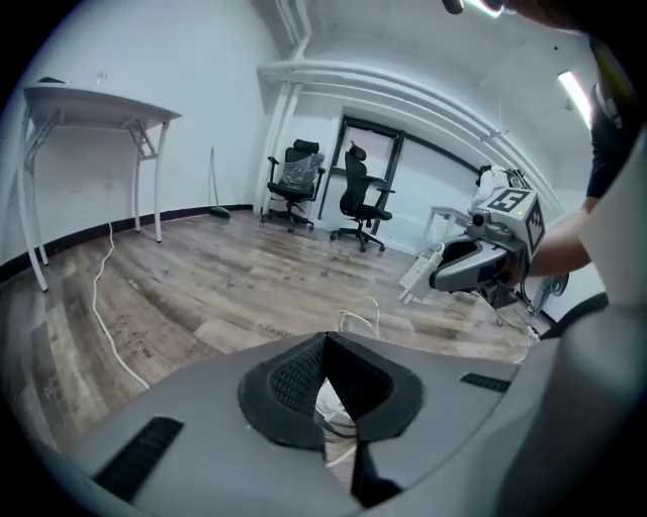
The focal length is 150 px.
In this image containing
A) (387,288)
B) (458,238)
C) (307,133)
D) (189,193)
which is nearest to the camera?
(458,238)

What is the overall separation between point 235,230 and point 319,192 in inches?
57.86

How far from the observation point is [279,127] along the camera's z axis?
1.706 metres

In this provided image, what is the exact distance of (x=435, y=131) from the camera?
1.581 metres

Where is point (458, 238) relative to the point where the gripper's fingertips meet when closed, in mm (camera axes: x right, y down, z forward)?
(192, -82, 76)

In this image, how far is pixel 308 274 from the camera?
34.66 inches

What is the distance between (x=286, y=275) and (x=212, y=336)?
482mm

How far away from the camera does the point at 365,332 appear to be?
0.548 metres

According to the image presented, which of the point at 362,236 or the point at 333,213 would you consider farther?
the point at 333,213

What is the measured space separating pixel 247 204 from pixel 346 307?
7.789 ft

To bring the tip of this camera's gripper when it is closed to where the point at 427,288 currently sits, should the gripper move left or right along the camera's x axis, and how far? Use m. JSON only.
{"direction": "right", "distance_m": 0.112}

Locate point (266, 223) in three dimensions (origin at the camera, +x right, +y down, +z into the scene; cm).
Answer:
(-70.8, -40.9, 174.6)

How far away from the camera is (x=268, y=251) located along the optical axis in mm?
1013

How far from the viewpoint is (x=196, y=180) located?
3.984ft

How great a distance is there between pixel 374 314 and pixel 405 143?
269.4 cm

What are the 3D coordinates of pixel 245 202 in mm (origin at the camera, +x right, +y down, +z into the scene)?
(-1284, -886, 2208)

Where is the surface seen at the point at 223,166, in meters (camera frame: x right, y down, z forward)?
(-1.248, -1.130, 1.512)

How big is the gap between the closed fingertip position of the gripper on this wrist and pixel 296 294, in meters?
0.589

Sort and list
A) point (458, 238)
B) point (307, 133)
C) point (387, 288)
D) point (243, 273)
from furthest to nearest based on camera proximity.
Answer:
point (307, 133)
point (387, 288)
point (243, 273)
point (458, 238)

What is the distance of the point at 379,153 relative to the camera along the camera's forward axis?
6.832ft

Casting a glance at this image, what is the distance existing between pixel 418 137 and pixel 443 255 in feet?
9.565

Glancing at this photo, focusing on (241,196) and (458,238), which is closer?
(458,238)

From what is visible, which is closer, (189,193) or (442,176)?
(189,193)

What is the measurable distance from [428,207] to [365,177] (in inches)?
62.82

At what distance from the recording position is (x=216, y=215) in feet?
4.958

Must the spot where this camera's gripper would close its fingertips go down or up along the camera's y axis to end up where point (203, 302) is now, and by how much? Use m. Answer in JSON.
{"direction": "down", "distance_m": 0.110}

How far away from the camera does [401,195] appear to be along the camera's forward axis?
225.8 cm
